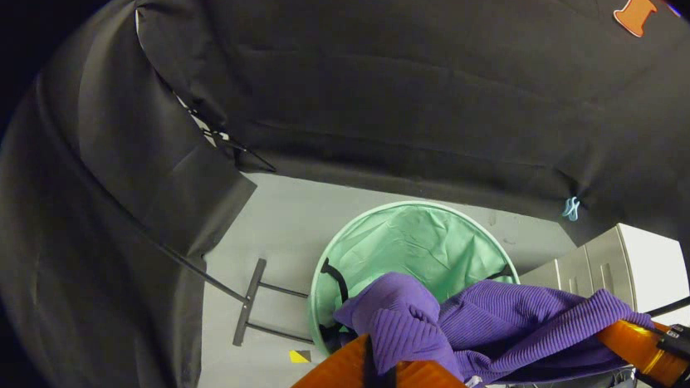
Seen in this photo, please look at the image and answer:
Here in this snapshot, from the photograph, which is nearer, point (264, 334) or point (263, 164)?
point (264, 334)

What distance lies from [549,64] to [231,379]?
1302mm

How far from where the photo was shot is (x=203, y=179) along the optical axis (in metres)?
0.802

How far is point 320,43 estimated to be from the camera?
0.530m

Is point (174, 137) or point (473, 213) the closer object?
point (174, 137)

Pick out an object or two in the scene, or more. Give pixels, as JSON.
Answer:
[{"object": "round green laundry hamper", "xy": [402, 244]}, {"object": "purple ribbed garment", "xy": [493, 327]}]

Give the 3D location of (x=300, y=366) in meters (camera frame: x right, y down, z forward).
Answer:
(-0.149, 0.538, 0.592)

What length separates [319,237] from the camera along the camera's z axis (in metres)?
0.826

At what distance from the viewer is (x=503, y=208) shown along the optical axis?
34.50 inches

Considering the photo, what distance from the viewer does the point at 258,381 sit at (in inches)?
21.95

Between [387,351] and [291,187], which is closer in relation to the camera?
[387,351]

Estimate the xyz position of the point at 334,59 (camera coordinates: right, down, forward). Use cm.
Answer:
(-3.8, -36.8, 56.4)

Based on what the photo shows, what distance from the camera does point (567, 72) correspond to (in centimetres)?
42.4

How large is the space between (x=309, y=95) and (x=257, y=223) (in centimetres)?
49.3

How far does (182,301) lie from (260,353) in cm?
34.6

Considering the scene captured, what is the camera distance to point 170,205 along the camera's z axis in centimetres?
70.4

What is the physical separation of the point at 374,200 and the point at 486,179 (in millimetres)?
390

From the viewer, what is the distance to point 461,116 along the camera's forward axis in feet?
2.060
